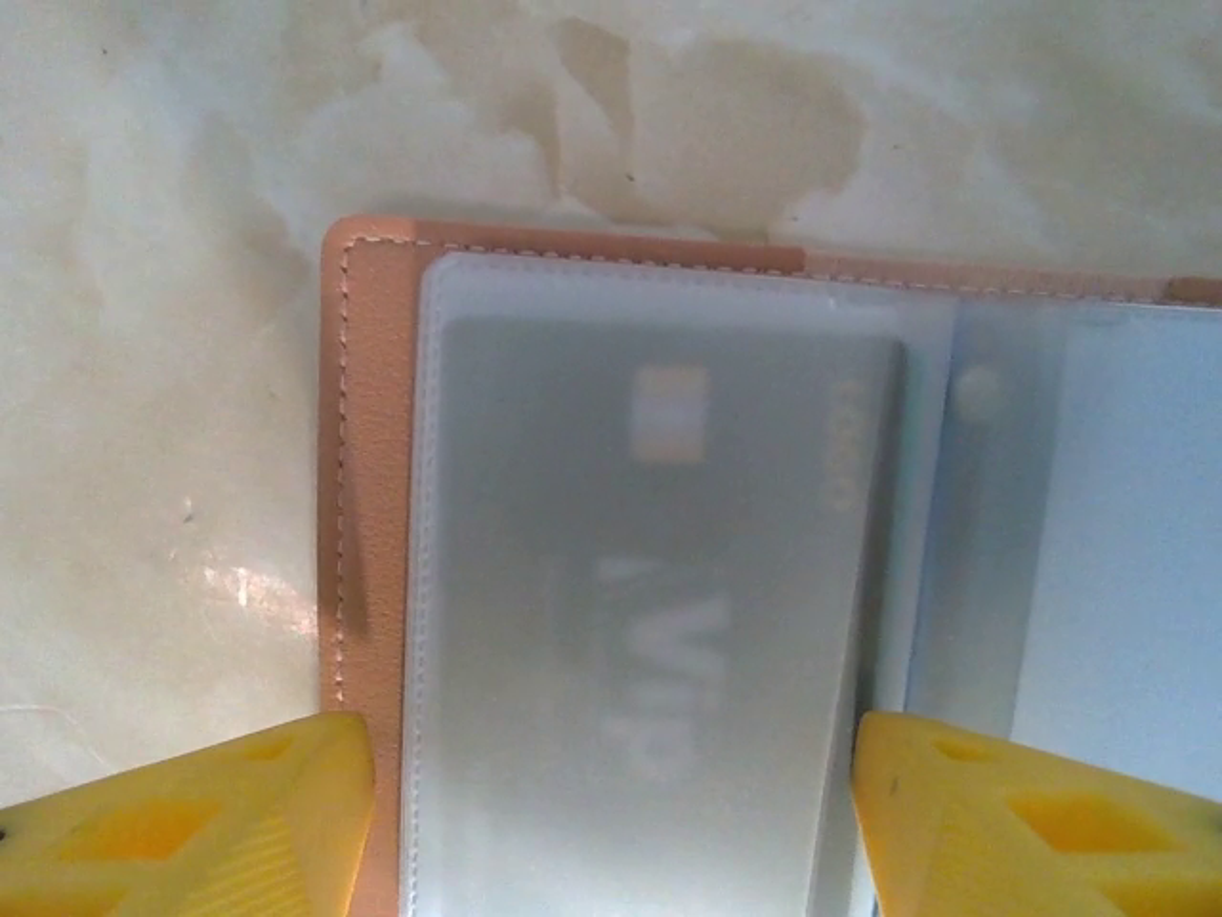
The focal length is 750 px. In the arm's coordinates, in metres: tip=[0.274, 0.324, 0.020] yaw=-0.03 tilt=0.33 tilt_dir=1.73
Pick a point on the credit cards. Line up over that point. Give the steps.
Credit cards: at (661, 595)
Spot straight below the gripper: (616, 748)
Offset right in the image ≈ 0.005 m
Offset up in the image ≈ 0.020 m
Image right, in the arm's axes = (cos(yaw), sin(yaw)) = (cos(-0.03), sin(-0.03)) = (1.000, -0.030)
Image up, in the arm's axes = (-sin(yaw), cos(yaw)) = (0.030, 1.000)
Move = offset right · image right + offset up · image up = 0.005 · (1.000, -0.030) + 0.020 · (0.030, 1.000) = (0.006, 0.020) m
Goal = tip + move = (0.274, 0.324) + (0.006, 0.020) = (0.280, 0.344) m
Length of the move = √(0.006² + 0.020²) = 0.021 m
Lined up already (within 0.02 m)? 0.021 ≥ 0.02, so no
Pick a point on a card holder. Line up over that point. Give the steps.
Card holder: at (373, 476)
Spot straight below the gripper: (616, 748)
Offset right in the image ≈ -0.032 m
Offset up in the image ≈ 0.033 m
Image right, in the arm's axes = (cos(yaw), sin(yaw)) = (cos(-0.03), sin(-0.03)) = (1.000, -0.030)
Image up, in the arm's axes = (-sin(yaw), cos(yaw)) = (0.030, 1.000)
Move = offset right · image right + offset up · image up = -0.032 · (1.000, -0.030) + 0.033 · (0.030, 1.000) = (-0.031, 0.034) m
Goal = tip + move = (0.274, 0.324) + (-0.031, 0.034) = (0.243, 0.358) m
Length of the move = √((-0.031)² + 0.034²) = 0.046 m
Lined up already (within 0.02 m)? 0.046 ≥ 0.02, so no
